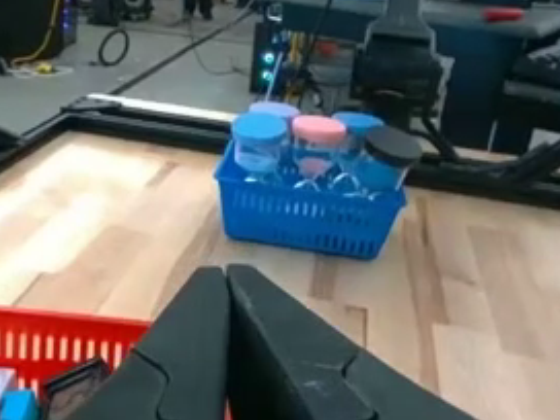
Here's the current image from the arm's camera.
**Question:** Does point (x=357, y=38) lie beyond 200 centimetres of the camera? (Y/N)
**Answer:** N.

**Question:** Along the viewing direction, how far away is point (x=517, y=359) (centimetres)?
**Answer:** Approx. 46.8 centimetres.

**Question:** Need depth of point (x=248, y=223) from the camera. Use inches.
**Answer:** Approx. 21.9 inches.

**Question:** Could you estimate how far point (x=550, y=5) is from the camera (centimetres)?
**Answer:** Approx. 126.1 centimetres.

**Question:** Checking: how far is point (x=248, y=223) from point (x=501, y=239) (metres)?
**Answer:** Approx. 0.240 metres.

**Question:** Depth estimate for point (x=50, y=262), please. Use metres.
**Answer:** Approx. 0.484 metres.

